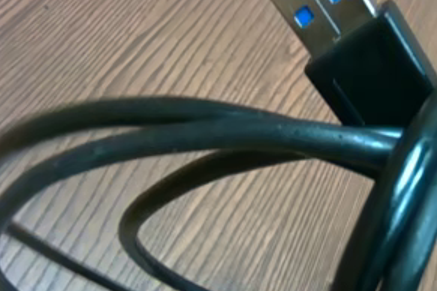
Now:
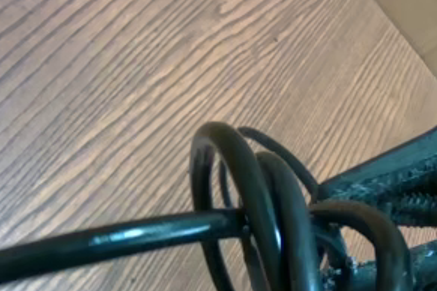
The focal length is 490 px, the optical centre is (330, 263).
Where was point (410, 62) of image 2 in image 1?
out of view
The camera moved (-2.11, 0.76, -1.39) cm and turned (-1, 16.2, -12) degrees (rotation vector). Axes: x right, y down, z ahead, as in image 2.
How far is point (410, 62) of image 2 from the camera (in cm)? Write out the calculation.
Same point in image 1: out of view, so can't triangulate
Estimated depth: about 70.3 cm
